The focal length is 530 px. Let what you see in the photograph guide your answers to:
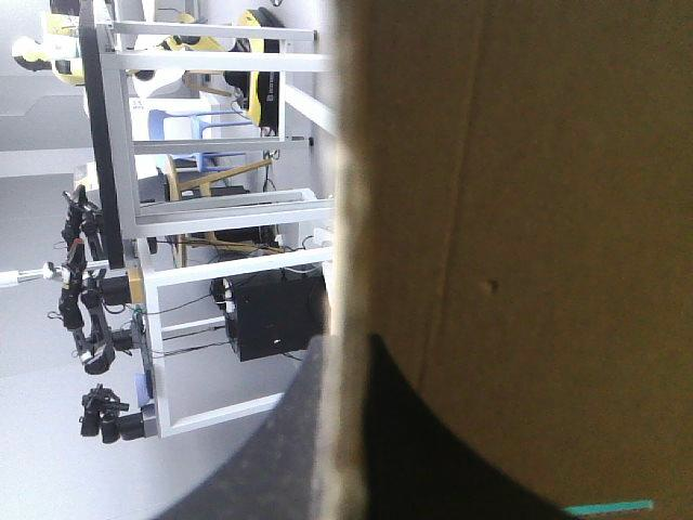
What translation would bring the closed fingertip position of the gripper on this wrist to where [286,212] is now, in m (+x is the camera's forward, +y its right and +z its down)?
(1.809, -0.203, -0.106)

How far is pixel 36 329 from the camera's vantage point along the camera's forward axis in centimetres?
320.6

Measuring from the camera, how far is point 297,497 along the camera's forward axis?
62mm

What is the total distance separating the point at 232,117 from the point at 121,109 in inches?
83.72

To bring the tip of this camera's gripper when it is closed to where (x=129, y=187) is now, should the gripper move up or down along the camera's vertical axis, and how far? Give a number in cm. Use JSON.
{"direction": "up", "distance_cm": 17.5}

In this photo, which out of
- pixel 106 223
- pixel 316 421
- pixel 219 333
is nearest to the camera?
pixel 316 421

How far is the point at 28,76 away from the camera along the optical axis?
4.368m

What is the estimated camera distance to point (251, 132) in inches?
145.27

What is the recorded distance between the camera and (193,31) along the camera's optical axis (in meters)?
2.549

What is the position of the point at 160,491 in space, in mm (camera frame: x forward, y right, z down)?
(2507, -840, 1197)

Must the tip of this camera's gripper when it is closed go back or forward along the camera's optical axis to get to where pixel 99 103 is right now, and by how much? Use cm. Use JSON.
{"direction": "forward", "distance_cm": 143.1}

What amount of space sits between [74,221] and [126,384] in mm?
740

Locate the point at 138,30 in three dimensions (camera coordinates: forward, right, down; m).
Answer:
(2.385, -0.900, -0.895)

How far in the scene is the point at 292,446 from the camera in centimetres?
7.5

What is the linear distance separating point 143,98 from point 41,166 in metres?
1.611

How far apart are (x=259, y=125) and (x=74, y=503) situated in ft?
7.255

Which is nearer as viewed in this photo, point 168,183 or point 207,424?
point 207,424

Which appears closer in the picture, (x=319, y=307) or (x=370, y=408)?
(x=370, y=408)

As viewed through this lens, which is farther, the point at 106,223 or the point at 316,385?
the point at 106,223

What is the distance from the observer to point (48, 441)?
8.634 ft

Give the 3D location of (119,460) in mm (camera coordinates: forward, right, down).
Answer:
(2596, -1067, 1093)

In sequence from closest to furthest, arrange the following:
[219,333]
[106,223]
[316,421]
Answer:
[316,421] < [106,223] < [219,333]

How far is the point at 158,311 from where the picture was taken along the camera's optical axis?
1.831m

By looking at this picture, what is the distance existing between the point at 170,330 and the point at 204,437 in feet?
2.107

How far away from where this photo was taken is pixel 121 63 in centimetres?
155.4

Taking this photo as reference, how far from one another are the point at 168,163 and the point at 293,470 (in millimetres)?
3594

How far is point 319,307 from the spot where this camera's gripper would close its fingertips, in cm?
214.7
